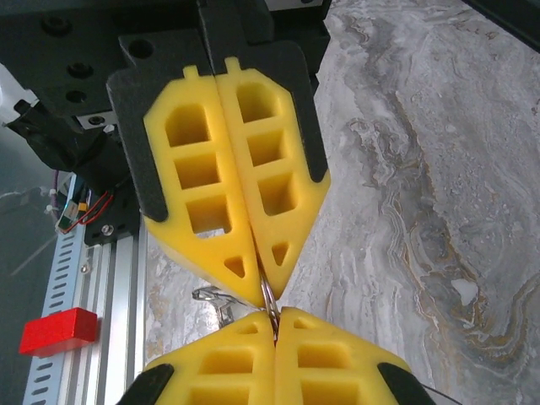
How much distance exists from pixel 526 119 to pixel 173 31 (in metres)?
0.386

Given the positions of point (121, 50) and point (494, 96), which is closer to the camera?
point (121, 50)

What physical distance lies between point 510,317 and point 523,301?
0.017 metres

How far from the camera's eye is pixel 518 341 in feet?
0.791

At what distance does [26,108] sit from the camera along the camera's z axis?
1.025 ft

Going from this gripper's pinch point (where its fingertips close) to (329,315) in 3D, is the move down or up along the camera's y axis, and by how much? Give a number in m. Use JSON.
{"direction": "down", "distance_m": 0.062}

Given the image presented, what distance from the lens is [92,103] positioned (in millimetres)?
111

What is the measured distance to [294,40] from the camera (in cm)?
11.9

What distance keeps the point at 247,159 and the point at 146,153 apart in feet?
0.081

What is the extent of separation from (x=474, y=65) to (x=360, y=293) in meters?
0.317

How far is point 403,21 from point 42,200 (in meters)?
0.587

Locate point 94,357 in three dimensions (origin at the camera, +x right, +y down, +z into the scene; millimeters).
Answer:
(-175, 153, 323)

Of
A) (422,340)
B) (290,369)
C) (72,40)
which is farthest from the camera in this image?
(422,340)

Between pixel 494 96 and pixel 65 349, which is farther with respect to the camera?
pixel 494 96

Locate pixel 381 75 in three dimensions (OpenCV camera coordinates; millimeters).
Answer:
(145, -167, 429)

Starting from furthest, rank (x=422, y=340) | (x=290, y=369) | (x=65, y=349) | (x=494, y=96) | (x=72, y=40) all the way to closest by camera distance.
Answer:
1. (x=494, y=96)
2. (x=65, y=349)
3. (x=422, y=340)
4. (x=72, y=40)
5. (x=290, y=369)

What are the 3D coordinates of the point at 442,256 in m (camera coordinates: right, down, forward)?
(0.150, 0.047, 0.287)

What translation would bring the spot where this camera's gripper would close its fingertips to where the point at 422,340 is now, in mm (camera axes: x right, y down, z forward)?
(118, 73, 164)

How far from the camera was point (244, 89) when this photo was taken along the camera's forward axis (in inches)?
3.38

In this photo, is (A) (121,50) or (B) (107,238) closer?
(A) (121,50)

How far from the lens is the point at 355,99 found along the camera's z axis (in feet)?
1.369

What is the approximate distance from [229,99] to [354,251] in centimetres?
25.5

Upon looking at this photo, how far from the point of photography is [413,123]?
373mm

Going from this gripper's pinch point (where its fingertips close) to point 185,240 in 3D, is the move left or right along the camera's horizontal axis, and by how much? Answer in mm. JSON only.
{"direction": "left", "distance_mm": 22}

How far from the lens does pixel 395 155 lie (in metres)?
0.357

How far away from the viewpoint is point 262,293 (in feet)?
0.288

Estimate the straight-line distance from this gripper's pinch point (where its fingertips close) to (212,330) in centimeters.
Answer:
23.6
